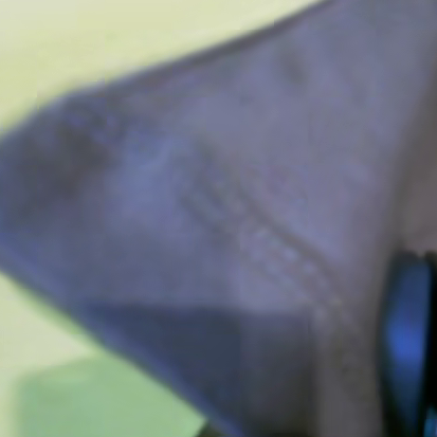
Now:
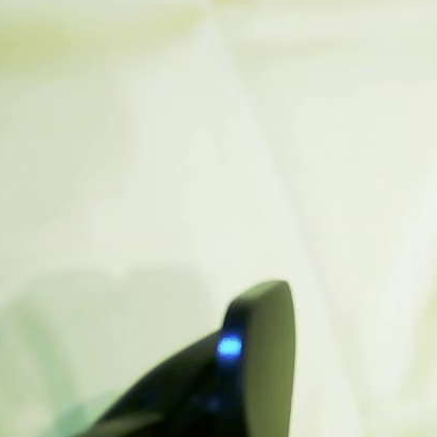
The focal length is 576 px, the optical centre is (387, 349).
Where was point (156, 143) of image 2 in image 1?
out of view
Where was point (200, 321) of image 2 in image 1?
out of view
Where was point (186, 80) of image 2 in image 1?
out of view
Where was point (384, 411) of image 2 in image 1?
out of view
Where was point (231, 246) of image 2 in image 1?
out of view
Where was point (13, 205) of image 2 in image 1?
out of view
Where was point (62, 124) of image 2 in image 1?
out of view
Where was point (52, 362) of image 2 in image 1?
out of view
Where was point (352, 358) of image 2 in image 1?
out of view
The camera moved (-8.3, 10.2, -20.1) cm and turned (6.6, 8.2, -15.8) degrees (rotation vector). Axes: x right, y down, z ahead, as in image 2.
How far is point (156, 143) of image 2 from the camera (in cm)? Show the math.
Same point in image 1: out of view, so can't triangulate
Estimated depth ≈ 23.8 cm
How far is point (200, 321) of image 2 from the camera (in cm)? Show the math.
Same point in image 1: out of view, so can't triangulate
Estimated depth ≈ 24.1 cm
